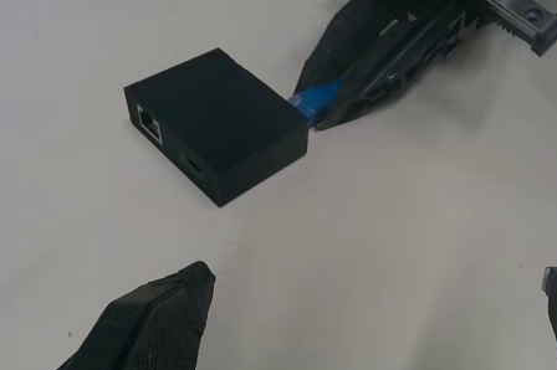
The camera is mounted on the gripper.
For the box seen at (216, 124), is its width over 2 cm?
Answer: yes
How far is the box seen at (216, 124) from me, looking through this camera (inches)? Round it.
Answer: The depth is 7 in.
